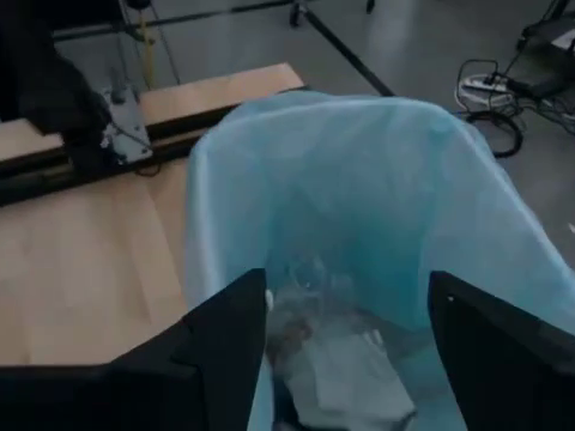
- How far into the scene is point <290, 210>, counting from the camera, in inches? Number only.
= 13.2
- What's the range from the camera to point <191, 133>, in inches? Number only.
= 23.5
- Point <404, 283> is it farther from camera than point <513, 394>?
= Yes
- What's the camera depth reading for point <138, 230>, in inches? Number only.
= 20.8
